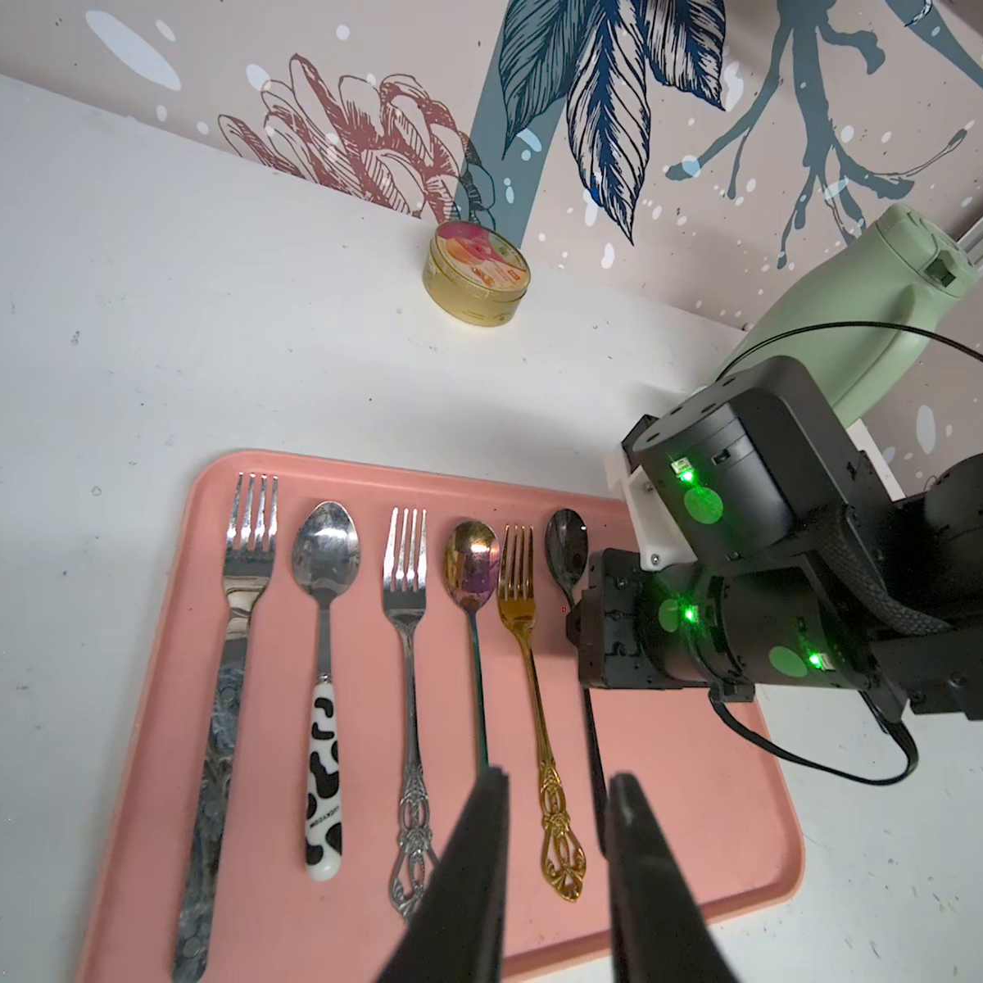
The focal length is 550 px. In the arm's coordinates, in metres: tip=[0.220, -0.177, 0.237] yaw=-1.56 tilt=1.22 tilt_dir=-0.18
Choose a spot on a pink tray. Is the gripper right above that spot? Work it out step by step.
Pink tray: at (292, 926)
Where the gripper would land: (339, 907)
Gap right in the picture ≈ -0.019 m
Gap up in the picture ≈ -0.007 m
Picture right, in the arm's axes = (cos(yaw), sin(yaw)) = (cos(-1.56), sin(-1.56)) = (0.011, -1.000)
Picture up, in the arm's axes = (-sin(yaw), cos(yaw)) = (1.000, 0.011)
Move = gap right × picture right + gap up × picture up = -0.019 × (0.011, -1.000) + (-0.007) × (1.000, 0.011) = (-0.007, 0.019) m
Target = tip + move = (0.220, -0.177) + (-0.007, 0.019) = (0.213, -0.158) m
Distance to move = √((-0.007)² + 0.019²) = 0.02025 m
Lined up (within 0.02 m)? 0.02025 ≥ 0.02, so no
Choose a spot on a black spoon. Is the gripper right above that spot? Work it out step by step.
Black spoon: at (565, 530)
Where the gripper would land: (339, 907)
Gap right in the picture ≈ 0.102 m
Gap up in the picture ≈ 0.212 m
Picture right, in the arm's axes = (cos(yaw), sin(yaw)) = (cos(-1.56), sin(-1.56)) = (0.011, -1.000)
Picture up, in the arm's axes = (-sin(yaw), cos(yaw)) = (1.000, 0.011)
Move = gap right × picture right + gap up × picture up = 0.102 × (0.011, -1.000) + 0.212 × (1.000, 0.011) = (0.213, -0.100) m
Target = tip + move = (0.220, -0.177) + (0.213, -0.100) = (0.433, -0.277) m
Distance to move = √(0.213² + (-0.100)²) = 0.235 m
Lined up (within 0.02 m)? 0.235 ≥ 0.02, so no
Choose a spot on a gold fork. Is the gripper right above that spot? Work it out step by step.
Gold fork: at (516, 582)
Where the gripper would land: (339, 907)
Gap right in the picture ≈ 0.075 m
Gap up in the picture ≈ 0.175 m
Picture right, in the arm's axes = (cos(yaw), sin(yaw)) = (cos(-1.56), sin(-1.56)) = (0.011, -1.000)
Picture up, in the arm's axes = (-sin(yaw), cos(yaw)) = (1.000, 0.011)
Move = gap right × picture right + gap up × picture up = 0.075 × (0.011, -1.000) + 0.175 × (1.000, 0.011) = (0.176, -0.073) m
Target = tip + move = (0.220, -0.177) + (0.176, -0.073) = (0.396, -0.250) m
Distance to move = √(0.176² + (-0.073)²) = 0.191 m
Lined up (within 0.02 m)? 0.191 ≥ 0.02, so no
